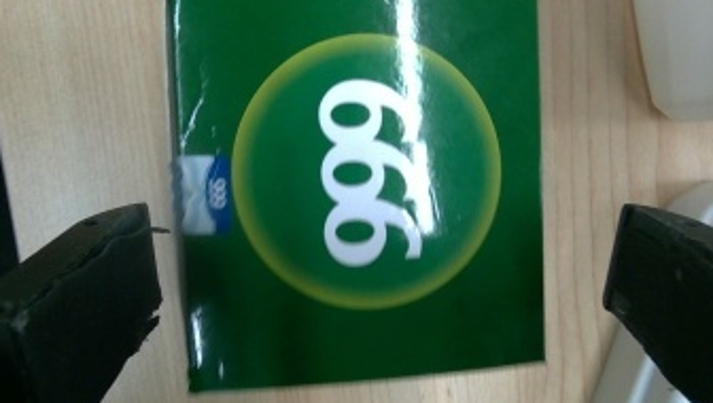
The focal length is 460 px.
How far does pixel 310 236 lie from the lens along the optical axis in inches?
3.58

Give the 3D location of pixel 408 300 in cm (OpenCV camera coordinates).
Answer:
(1.0, 2.0, 9.4)

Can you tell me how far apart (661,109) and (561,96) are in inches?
1.42

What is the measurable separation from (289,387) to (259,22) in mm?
72

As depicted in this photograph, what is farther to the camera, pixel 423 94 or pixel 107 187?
pixel 107 187

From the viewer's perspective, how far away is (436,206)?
0.094 meters

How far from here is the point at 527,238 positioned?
9.7 cm

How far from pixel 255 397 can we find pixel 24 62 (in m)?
0.142

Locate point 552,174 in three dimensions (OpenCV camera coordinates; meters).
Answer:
(0.075, -0.010, 0.177)

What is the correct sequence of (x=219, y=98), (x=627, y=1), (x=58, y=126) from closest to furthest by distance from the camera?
1. (x=219, y=98)
2. (x=58, y=126)
3. (x=627, y=1)

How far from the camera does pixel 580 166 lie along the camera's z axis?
17.9 centimetres

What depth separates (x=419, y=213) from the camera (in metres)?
0.093

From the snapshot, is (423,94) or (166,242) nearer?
(423,94)

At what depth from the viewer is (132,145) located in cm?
15.7

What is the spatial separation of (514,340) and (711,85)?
0.386 ft

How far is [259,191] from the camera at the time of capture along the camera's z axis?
8.9cm

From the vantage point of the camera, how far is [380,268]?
9.3 centimetres

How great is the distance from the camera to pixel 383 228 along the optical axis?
93 mm

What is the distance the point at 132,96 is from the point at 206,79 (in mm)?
86

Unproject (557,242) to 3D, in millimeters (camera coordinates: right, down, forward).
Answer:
(77, 16, 179)

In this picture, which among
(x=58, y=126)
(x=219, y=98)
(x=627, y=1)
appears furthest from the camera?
(x=627, y=1)

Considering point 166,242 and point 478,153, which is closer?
point 478,153

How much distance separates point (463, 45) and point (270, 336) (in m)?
0.070
